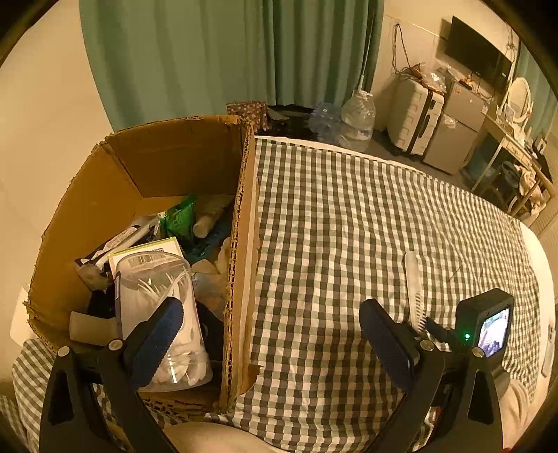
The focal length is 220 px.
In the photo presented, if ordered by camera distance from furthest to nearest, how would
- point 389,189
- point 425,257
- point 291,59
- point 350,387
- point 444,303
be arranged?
point 291,59
point 389,189
point 425,257
point 444,303
point 350,387

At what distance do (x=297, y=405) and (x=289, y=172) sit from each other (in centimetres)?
34.3

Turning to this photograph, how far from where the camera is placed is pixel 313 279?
263mm

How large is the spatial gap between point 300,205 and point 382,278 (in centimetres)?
16.2

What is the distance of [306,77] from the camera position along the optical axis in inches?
53.60

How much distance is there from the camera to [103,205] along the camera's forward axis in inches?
8.72

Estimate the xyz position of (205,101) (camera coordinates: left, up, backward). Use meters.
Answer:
(0.290, 0.614, -0.781)

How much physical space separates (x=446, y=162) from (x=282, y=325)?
178.6 cm

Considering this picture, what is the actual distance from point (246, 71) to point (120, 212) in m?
1.408

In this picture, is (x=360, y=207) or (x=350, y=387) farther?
(x=360, y=207)

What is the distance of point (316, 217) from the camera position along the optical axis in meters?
0.312

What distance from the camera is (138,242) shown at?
0.689 feet

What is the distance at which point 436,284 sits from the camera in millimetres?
249

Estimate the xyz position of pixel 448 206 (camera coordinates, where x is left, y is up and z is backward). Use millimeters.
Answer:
(-358, 65, -318)

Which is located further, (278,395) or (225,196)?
(225,196)

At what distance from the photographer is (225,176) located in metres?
0.280

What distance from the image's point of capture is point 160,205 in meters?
0.316

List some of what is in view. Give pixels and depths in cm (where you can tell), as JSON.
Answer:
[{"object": "green curtain", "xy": [223, 59], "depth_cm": 83.3}, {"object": "large water bottle", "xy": [357, 120]}, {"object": "small bottle", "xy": [208, 223], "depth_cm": 23.3}, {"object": "wall television", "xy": [478, 58]}, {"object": "green packet", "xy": [180, 218], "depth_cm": 23.0}, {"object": "suitcase", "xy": [413, 122], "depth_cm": 104.7}]
